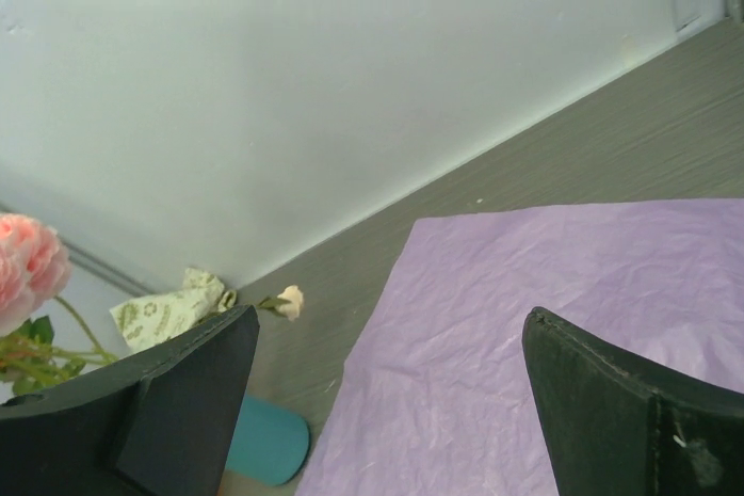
> Locate the paper with one point. Don't guess: give 'absent' if it isn't shown.
(x=588, y=268)
